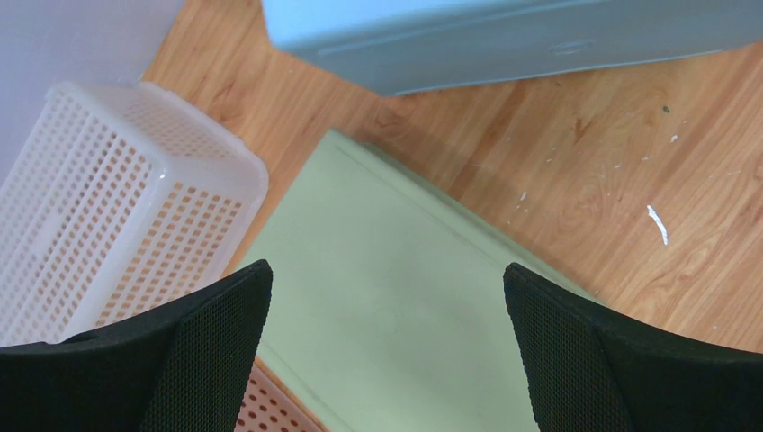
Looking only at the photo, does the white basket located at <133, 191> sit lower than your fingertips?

no

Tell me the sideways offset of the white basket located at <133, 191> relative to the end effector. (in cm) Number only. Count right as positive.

-23.8

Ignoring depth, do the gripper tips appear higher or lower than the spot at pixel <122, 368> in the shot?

higher

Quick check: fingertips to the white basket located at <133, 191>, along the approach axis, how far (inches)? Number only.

6.4

